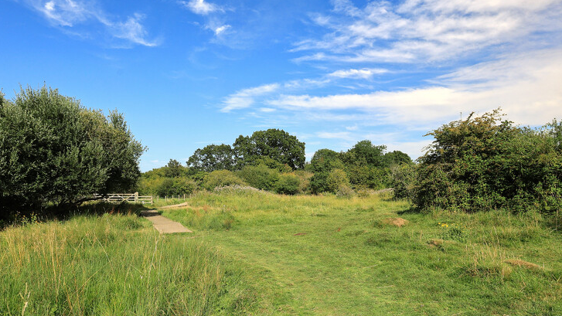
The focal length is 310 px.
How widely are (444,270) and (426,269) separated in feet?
1.18

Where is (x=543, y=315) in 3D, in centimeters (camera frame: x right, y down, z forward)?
(372, 225, 453)

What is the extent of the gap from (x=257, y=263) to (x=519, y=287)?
5561 mm

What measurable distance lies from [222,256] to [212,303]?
3.14m

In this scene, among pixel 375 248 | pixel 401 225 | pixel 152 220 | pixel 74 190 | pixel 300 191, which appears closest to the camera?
pixel 375 248

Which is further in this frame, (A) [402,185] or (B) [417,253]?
(A) [402,185]

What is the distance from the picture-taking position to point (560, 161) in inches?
404

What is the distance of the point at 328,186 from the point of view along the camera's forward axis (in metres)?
46.8

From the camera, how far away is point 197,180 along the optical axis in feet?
217

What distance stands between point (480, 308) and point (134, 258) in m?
6.01

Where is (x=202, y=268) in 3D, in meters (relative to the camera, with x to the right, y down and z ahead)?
(-1.55, 2.17, 5.94)

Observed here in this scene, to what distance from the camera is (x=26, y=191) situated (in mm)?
13296

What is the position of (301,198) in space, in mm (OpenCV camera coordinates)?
(1895, 3942, 29990)

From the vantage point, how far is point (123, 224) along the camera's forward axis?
497 inches

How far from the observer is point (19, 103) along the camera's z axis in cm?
1439

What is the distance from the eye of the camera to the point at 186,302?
4406 millimetres

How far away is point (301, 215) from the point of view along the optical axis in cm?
1905

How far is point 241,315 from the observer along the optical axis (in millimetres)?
4712

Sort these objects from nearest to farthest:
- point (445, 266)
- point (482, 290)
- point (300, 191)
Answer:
point (482, 290) < point (445, 266) < point (300, 191)

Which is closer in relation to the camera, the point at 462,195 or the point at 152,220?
the point at 462,195

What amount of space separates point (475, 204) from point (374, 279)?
24.5 feet

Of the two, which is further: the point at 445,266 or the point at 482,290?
the point at 445,266

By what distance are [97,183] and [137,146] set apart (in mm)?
7041
